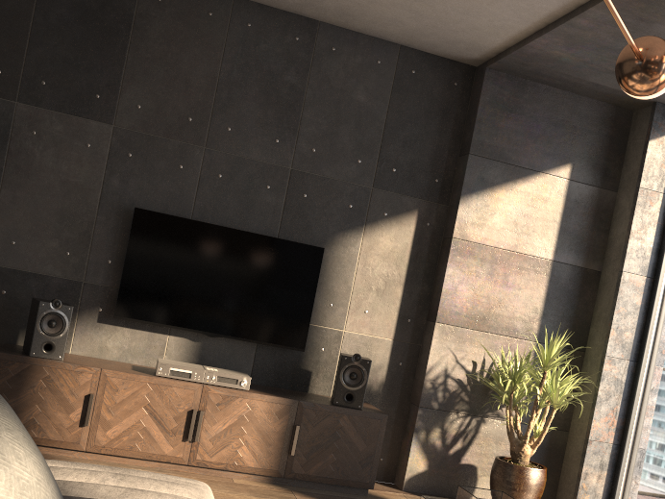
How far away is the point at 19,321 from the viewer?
17.9 feet

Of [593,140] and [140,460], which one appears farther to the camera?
[593,140]

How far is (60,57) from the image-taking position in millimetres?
5563

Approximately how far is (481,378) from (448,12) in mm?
2377

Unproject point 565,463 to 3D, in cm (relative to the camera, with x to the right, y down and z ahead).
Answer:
(171, 157, 603)

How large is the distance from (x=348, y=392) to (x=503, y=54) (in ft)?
8.07

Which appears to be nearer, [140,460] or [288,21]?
[140,460]

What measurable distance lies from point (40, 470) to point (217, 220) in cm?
361

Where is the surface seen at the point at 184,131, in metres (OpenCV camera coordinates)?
(-0.97, -0.77, 5.72)

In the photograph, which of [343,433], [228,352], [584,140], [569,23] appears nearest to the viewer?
[569,23]

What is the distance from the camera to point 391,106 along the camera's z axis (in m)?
6.03

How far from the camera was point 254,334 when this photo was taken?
5.71 meters

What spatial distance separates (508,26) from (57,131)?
2.89m

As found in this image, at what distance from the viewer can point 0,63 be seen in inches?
216

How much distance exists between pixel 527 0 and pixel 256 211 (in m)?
2.19

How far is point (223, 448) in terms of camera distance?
521 centimetres

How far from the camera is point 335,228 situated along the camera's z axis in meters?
5.93

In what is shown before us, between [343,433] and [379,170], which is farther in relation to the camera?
[379,170]

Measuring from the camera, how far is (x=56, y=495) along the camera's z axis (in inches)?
89.2

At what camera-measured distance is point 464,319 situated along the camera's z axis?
5915mm

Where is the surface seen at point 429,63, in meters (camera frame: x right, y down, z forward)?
(0.69, -1.30, 6.10)

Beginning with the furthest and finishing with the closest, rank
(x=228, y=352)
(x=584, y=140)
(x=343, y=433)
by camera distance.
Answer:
(x=584, y=140) → (x=228, y=352) → (x=343, y=433)

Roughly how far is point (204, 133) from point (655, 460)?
12.1ft
